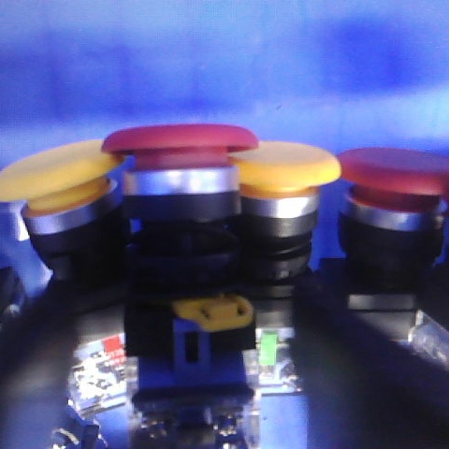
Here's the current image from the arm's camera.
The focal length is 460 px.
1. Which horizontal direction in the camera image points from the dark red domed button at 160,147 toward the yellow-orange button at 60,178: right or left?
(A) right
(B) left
(B)
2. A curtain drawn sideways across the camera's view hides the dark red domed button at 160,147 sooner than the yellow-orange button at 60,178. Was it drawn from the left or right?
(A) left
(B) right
(B)
